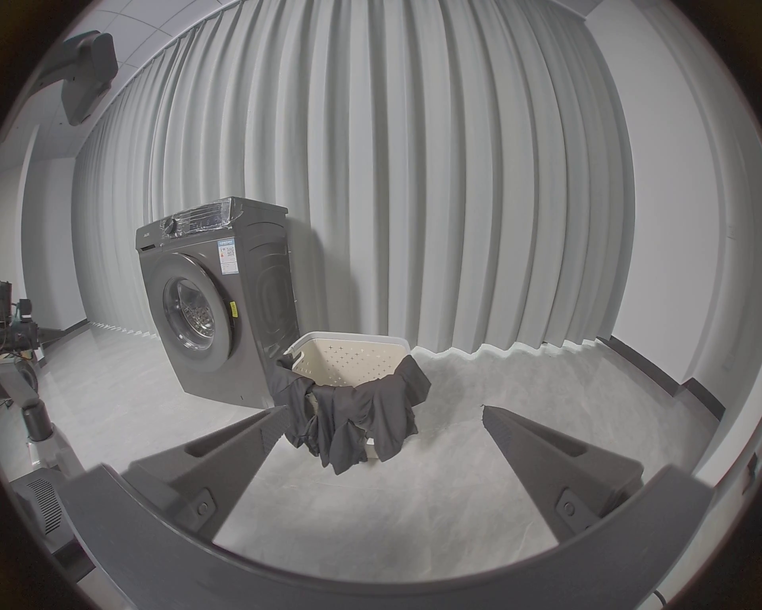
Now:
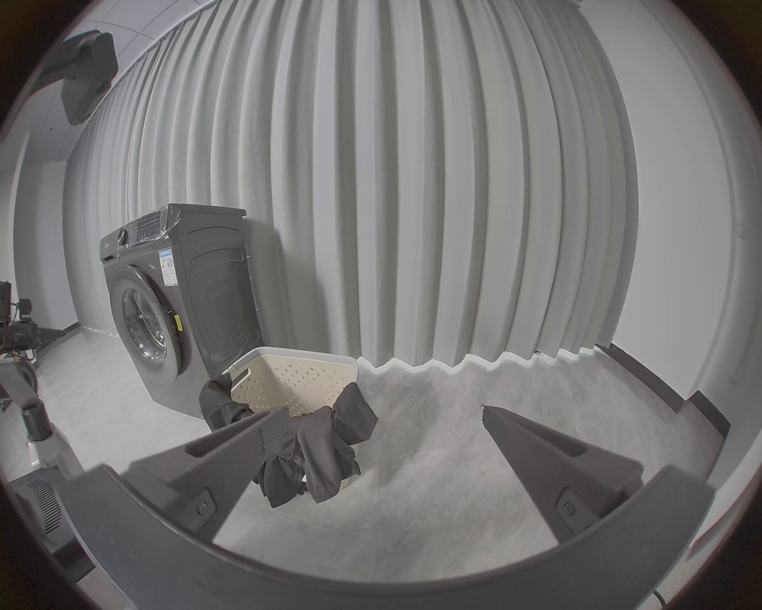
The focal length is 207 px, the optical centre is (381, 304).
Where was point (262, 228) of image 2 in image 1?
[300, 226]
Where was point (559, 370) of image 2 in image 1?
[565, 358]
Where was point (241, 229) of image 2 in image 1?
[285, 226]
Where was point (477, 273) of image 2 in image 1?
[493, 270]
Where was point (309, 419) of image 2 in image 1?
[383, 382]
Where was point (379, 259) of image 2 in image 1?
[410, 256]
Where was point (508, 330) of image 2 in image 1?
[519, 322]
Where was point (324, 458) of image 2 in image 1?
[396, 416]
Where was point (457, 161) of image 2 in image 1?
[478, 173]
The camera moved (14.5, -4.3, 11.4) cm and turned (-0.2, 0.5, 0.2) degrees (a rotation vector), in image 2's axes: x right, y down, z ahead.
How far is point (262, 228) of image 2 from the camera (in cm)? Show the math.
In image 1: (300, 226)
Lens distortion: too large to triangulate
Depth ≈ 88.5 cm
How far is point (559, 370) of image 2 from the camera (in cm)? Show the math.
In image 1: (565, 358)
Lens distortion: too large to triangulate
Depth ≈ 94.5 cm
